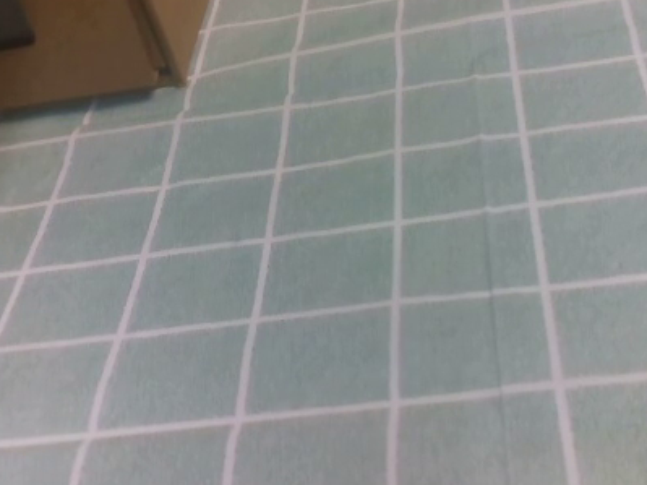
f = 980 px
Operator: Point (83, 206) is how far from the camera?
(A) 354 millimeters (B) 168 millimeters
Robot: (A)
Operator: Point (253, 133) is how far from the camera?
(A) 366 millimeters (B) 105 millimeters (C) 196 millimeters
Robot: (A)
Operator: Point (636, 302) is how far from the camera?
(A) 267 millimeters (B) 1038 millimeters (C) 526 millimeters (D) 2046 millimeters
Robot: (A)
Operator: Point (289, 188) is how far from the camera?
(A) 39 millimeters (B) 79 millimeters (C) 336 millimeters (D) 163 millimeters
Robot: (C)
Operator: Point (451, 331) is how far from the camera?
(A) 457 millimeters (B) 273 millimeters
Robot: (B)
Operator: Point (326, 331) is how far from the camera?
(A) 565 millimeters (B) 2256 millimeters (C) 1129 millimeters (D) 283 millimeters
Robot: (D)
